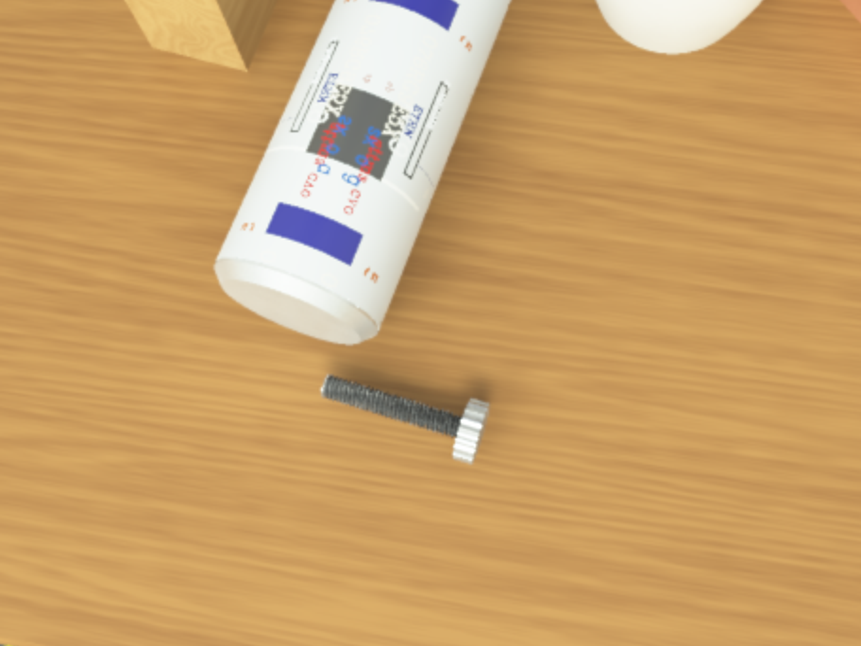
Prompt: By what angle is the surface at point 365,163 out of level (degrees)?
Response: 23

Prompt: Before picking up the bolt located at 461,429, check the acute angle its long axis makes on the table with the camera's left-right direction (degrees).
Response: 18

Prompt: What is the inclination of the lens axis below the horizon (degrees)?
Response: 73

